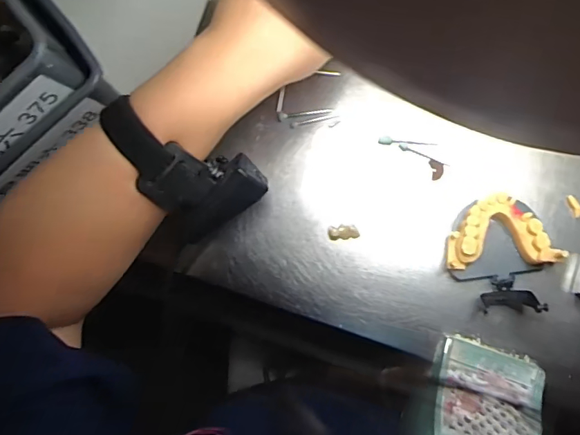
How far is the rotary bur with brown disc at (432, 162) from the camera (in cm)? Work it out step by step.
Endpoints: (397, 145), (444, 171)
Physical size ≈ 4.1 cm
Size in pixels = √((444 - 397)² + (171 - 145)²) = 54 px
Focal length ≈ 470 px
Depth = focal length × physical size / size in pixels = 470 × 4.1 / 54 = 35.7 cm
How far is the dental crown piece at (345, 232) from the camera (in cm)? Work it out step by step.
Endpoints: (327, 233), (359, 231)
Physical size ≈ 2.5 cm
Size in pixels = √((359 - 327)² + (233 - 231)²) = 32 px
Depth = focal length × physical size / size in pixels = 470 × 2.5 / 32 = 36.7 cm
